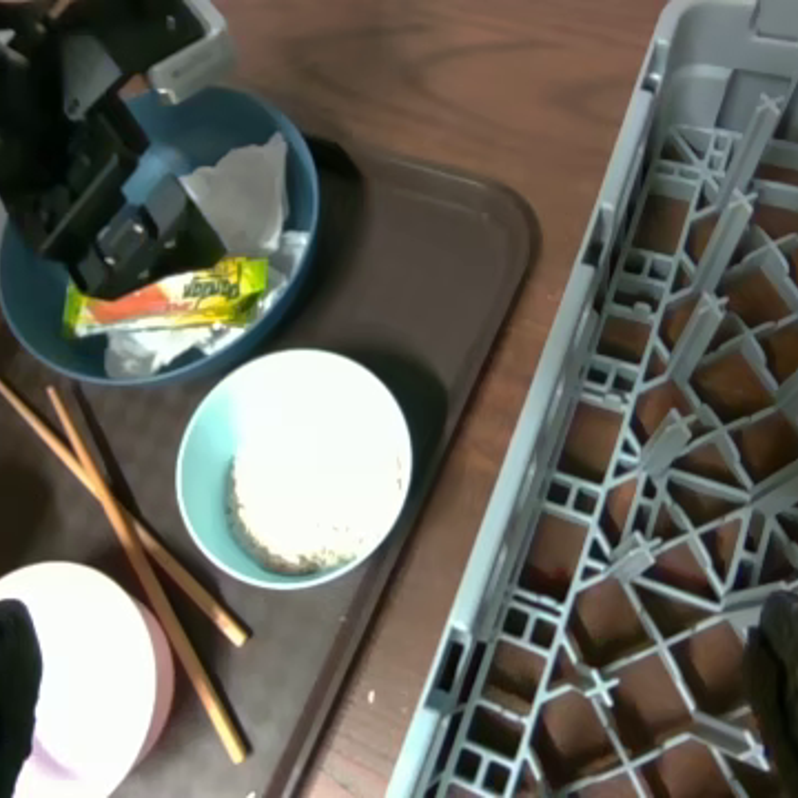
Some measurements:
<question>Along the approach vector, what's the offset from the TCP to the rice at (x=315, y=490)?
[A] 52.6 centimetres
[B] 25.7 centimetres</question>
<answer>B</answer>
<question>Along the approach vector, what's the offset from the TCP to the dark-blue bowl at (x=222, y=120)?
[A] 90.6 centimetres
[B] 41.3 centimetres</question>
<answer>B</answer>
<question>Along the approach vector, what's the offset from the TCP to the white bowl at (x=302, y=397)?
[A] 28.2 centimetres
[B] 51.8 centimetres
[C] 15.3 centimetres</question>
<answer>A</answer>
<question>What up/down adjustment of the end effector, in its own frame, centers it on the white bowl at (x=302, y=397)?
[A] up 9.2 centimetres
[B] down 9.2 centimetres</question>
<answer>B</answer>
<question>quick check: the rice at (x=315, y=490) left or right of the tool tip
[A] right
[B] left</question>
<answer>B</answer>
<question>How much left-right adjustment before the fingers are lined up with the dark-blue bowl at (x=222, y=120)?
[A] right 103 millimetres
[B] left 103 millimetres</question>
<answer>B</answer>
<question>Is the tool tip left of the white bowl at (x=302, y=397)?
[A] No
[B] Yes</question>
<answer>A</answer>
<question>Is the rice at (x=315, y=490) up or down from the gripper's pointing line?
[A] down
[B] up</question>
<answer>A</answer>
